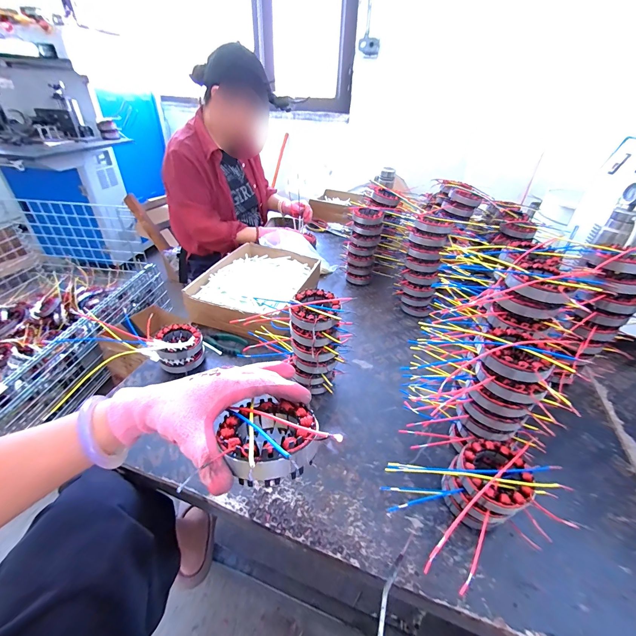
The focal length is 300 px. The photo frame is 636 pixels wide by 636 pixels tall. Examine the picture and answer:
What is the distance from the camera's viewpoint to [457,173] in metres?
1.668

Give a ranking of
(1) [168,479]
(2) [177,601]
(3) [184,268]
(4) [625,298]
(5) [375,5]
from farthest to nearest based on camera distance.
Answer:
(5) [375,5]
(3) [184,268]
(2) [177,601]
(4) [625,298]
(1) [168,479]

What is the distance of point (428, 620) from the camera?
30.13 inches

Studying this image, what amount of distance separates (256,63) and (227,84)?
0.104 metres

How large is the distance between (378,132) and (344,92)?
28.5 cm

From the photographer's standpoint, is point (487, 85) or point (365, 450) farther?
point (487, 85)

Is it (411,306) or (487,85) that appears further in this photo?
(487,85)

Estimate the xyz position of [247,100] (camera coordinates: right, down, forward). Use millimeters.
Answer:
(-214, -662, 917)

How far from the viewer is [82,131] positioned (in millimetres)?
1429

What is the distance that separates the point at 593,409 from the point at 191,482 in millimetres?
740

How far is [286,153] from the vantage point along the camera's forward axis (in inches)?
75.61

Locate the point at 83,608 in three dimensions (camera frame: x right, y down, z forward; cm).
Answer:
(-26.0, 32.2, 33.3)

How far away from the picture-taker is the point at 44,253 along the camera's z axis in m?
1.386

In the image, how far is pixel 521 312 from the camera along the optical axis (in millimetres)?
443

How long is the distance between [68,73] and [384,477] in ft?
6.732

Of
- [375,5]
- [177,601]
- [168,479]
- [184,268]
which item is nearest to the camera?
[168,479]

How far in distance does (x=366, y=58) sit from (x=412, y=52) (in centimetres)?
23.1

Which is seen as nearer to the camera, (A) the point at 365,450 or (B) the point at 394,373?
(A) the point at 365,450

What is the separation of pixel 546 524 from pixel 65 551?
0.621 meters

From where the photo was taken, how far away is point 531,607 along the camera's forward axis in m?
0.352

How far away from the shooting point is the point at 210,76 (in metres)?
0.842

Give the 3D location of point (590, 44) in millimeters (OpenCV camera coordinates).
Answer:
(1162, -1169, 1286)

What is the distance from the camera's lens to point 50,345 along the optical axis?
934 millimetres
